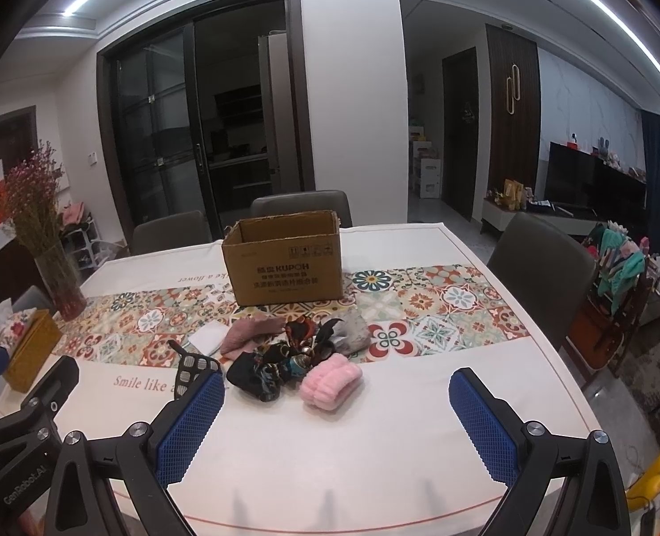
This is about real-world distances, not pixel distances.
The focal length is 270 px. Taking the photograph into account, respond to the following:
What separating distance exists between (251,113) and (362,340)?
12.470ft

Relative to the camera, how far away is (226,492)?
0.24 m

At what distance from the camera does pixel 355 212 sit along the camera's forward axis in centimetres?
175.3

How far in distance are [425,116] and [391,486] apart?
4.36 meters

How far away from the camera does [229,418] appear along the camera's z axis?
1.111 feet

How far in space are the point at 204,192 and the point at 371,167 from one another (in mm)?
1134

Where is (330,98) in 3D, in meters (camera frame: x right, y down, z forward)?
(-0.005, -1.002, 1.391)

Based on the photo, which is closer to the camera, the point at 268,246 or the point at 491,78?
the point at 268,246

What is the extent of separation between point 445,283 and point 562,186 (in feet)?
9.69

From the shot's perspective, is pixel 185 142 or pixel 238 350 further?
pixel 185 142

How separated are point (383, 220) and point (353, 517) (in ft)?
5.61

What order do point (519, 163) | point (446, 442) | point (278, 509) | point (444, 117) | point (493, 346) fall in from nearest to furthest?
point (278, 509)
point (446, 442)
point (493, 346)
point (519, 163)
point (444, 117)

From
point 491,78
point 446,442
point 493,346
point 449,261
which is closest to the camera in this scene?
point 446,442

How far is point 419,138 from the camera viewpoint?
3.68m

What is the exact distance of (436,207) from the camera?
133.27 inches

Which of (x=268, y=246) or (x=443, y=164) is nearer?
(x=268, y=246)

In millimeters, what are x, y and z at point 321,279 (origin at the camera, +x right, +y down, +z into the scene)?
(-16, 23, 545)

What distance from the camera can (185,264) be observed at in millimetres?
803

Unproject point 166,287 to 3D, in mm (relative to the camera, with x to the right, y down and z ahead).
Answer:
(-472, 47, 688)

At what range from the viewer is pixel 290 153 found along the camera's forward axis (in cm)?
171.9

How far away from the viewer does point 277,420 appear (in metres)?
0.34

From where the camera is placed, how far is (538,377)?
0.34 meters

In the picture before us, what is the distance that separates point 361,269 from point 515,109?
2.66 metres
